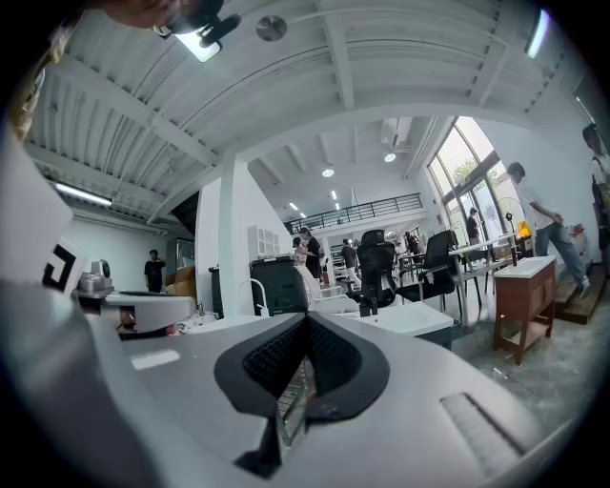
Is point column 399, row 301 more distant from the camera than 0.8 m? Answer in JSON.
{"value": true}

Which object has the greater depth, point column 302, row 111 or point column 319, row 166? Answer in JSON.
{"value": "point column 319, row 166"}

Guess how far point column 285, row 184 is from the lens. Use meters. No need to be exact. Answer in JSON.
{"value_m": 6.6}

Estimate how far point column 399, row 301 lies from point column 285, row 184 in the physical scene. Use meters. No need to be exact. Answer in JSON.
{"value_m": 6.6}

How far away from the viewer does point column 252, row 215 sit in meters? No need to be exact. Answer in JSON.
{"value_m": 3.2}

